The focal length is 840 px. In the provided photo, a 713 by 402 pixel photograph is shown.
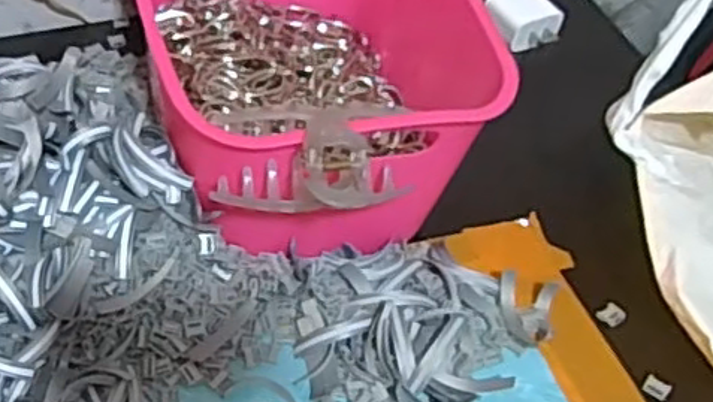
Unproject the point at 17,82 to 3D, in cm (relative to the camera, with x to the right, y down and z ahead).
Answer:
(-21.2, -7.6, 51.1)

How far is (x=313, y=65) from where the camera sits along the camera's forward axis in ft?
2.027

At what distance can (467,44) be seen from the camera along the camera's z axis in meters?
0.533

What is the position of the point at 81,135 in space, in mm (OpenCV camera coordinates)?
(-160, -40, 480)

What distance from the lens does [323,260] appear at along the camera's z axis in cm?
51.5

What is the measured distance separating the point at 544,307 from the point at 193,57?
0.279 metres

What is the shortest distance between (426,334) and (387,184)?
94 mm

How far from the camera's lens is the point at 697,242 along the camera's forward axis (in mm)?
519

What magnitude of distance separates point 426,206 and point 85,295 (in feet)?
0.711

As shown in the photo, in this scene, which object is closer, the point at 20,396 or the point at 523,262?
the point at 20,396

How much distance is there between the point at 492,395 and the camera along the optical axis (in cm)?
48.7

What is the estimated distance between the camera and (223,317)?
484mm

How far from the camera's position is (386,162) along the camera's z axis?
1.503 ft

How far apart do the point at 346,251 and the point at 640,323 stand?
0.593ft

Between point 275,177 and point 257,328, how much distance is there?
10.5 centimetres

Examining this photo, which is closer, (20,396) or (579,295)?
(20,396)

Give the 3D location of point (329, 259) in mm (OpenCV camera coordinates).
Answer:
(-17, 36, 516)

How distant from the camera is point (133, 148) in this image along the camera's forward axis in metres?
0.475

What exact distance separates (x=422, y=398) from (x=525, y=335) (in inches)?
3.30

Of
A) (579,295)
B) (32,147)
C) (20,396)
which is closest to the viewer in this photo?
(20,396)

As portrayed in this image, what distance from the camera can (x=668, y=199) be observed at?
53.4 cm

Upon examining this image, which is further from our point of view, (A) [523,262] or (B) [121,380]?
(A) [523,262]

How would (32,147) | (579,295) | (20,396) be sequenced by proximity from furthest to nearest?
(579,295) → (32,147) → (20,396)
